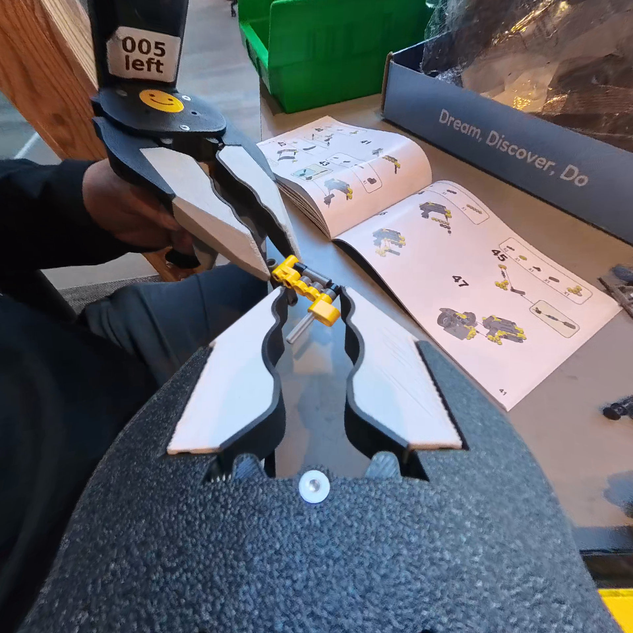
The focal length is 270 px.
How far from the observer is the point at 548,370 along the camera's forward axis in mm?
171

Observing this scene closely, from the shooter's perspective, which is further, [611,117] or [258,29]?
[258,29]

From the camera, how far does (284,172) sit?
26.4 cm

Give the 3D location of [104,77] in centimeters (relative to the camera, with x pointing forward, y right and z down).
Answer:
(16.5, -13.2, -14.9)

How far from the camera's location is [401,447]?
2.49 inches

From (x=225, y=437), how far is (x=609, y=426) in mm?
213

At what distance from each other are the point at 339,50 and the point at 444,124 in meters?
0.164

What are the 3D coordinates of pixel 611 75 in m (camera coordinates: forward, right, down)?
(0.214, 0.237, -0.194)

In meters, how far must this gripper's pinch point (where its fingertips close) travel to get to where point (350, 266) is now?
0.083

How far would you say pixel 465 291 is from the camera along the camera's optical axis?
0.201 m

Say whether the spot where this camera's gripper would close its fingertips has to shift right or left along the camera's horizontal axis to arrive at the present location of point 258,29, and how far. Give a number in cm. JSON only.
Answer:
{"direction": "left", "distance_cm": 9.1}

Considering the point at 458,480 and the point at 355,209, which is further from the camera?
the point at 355,209

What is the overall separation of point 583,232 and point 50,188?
0.448m

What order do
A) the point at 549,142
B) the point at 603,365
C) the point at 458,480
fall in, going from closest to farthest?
the point at 458,480, the point at 603,365, the point at 549,142

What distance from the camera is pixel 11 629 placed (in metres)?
0.130

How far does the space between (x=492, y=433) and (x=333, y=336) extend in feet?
0.432

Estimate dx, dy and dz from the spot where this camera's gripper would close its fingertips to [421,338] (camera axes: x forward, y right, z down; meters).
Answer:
(0.035, 0.075, 0.030)

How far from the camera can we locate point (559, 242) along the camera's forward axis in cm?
22.3

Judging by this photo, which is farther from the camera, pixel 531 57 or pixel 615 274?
pixel 531 57

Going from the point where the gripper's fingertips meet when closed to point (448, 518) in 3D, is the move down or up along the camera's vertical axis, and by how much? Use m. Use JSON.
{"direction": "down", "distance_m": 0.050}

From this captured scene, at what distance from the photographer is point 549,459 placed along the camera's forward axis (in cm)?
14.7

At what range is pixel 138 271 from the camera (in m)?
1.164

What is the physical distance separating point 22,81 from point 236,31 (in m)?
3.273

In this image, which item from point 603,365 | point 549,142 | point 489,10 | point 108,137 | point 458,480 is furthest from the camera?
point 489,10

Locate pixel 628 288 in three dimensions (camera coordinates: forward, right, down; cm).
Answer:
(19.0, 22.3, -2.0)

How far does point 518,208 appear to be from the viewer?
0.246 meters

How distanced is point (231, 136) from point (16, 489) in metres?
0.242
